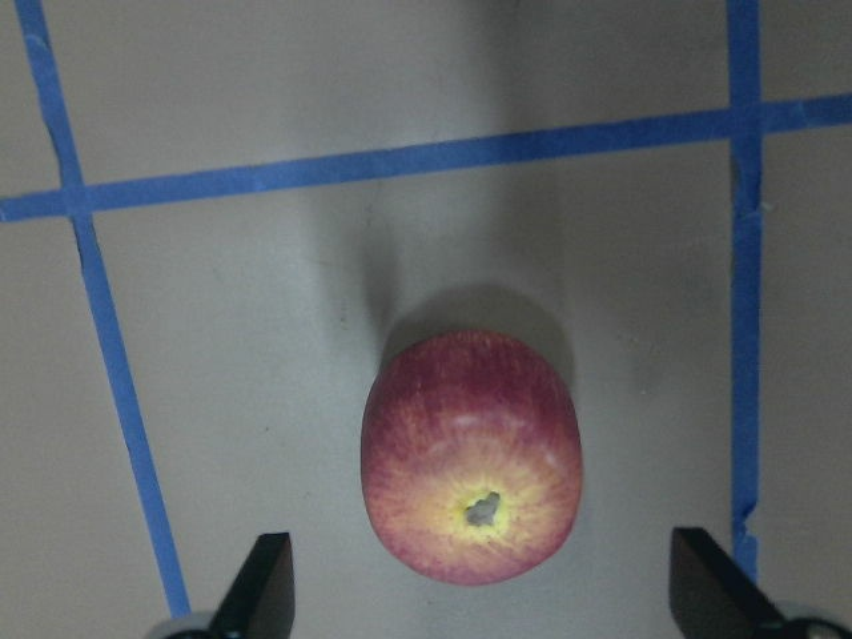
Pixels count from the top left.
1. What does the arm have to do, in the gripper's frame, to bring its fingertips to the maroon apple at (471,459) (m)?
left 0.001, up 0.017, forward 0.016
